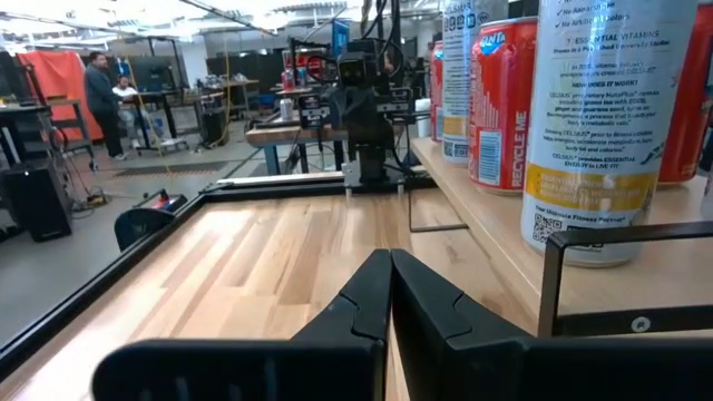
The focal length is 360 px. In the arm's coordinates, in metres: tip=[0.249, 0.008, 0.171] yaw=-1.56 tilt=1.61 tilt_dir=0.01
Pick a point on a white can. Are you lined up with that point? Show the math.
White can: at (607, 111)
Where the gripper would land if it went straight down: below the picture
Offset right in the picture ≈ 0.097 m
Offset up in the picture ≈ 0.055 m
Picture right, in the arm's axes = (cos(yaw), sin(yaw)) = (cos(-1.56), sin(-1.56)) = (0.011, -1.000)
Picture up, in the arm's axes = (-sin(yaw), cos(yaw)) = (1.000, 0.011)
Move = offset right × picture right + offset up × picture up = 0.097 × (0.011, -1.000) + 0.055 × (1.000, 0.011) = (0.056, -0.096) m
New position = tip + move = (0.249, 0.008) + (0.056, -0.096) = (0.305, -0.088) m
Length of the move = √(0.056² + (-0.096)²) = 0.111 m
Lined up (within 0.02 m)? 0.111 ≥ 0.02, so no
